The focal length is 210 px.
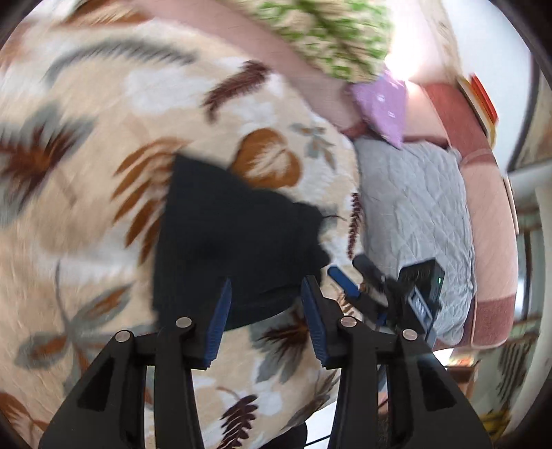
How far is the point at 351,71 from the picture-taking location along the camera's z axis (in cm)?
28.0

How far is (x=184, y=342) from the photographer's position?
0.068 metres

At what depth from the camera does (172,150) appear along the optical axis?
20.7cm

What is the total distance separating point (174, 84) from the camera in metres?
0.214

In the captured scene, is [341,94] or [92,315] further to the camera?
[341,94]

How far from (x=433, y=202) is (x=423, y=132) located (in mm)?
263

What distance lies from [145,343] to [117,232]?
130 mm

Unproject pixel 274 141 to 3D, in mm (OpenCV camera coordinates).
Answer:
(15, -140, 333)

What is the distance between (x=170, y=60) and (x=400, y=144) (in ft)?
1.995

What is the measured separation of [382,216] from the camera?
48.8cm

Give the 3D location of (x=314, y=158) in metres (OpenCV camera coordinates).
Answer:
(0.099, -0.138, 0.412)

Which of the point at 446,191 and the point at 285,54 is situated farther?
the point at 446,191

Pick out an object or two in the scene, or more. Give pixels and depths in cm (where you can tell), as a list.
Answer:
- grey quilt (414, 221): 45.5 cm
- pants (235, 238)
- leaf-print blanket (193, 104): 23.1 cm
- brown leaf (266, 159): 30.9 cm

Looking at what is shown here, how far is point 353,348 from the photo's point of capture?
0.201 feet

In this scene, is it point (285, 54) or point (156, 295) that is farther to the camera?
point (285, 54)

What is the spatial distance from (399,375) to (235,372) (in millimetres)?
214

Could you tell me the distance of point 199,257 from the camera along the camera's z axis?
0.203 meters

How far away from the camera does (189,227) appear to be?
0.201 meters
